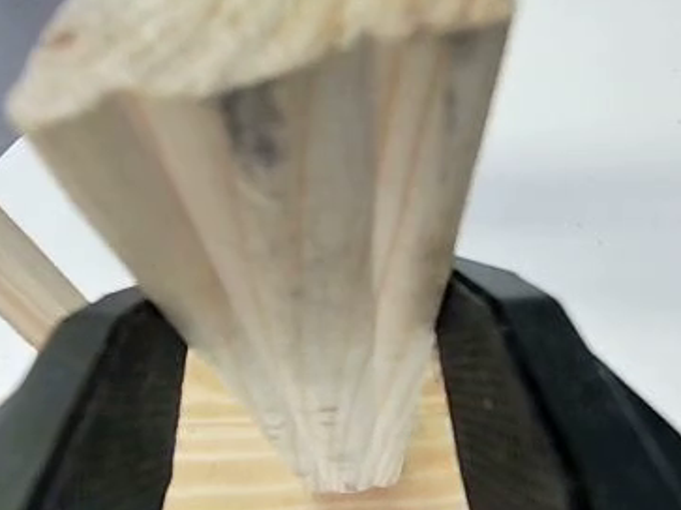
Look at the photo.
Input: Need depth of point (659, 128) from the camera.
Options: 37 cm | 78 cm
Output: 37 cm
Input: Which is farther out, point (411, 344) or point (186, 107)?
Options: point (411, 344) | point (186, 107)
Output: point (411, 344)
Input: Point (257, 349) further away than point (164, 216)?
Options: Yes | No
Output: Yes
Input: If you stretched a string from point (224, 310) straight to point (289, 302), how long would it be?
Options: 1 cm | 2 cm | 3 cm
Output: 1 cm
